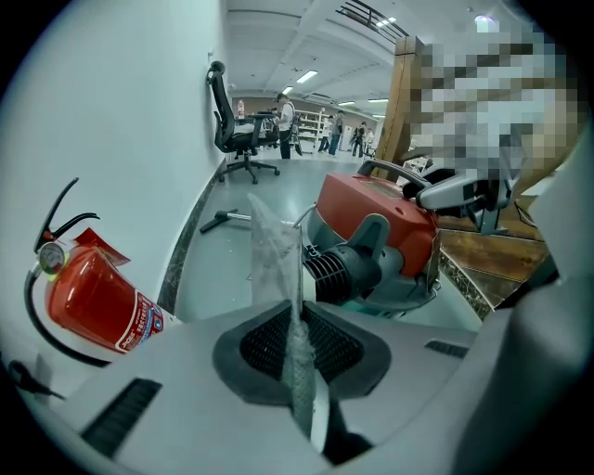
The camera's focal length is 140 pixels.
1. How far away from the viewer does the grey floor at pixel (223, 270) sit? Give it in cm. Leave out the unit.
53.2
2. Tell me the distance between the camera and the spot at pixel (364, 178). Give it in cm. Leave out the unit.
21.9
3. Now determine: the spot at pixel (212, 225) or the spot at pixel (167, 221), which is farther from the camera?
spot at pixel (212, 225)
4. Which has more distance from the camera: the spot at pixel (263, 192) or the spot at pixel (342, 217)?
spot at pixel (263, 192)
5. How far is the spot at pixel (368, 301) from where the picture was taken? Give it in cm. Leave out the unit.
16.3
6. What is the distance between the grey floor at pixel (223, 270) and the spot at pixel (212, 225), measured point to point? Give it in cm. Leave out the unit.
32.1
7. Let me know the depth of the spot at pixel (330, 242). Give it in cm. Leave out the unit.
19.8
